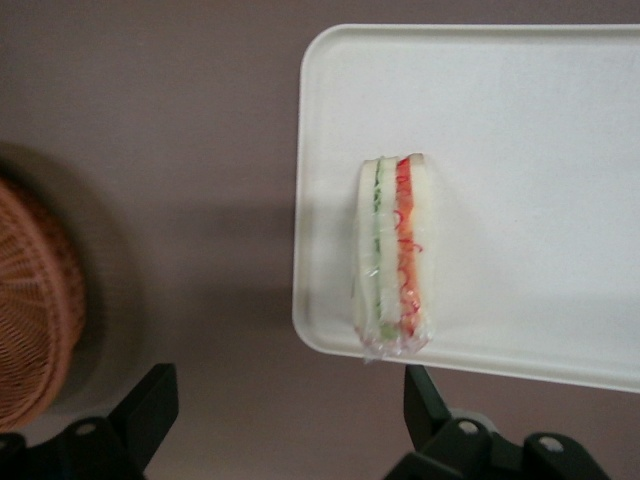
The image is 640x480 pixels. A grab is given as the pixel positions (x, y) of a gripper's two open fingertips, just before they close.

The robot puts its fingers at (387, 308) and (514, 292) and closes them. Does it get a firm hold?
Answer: No

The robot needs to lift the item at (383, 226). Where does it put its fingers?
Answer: [[338, 252], [444, 255]]

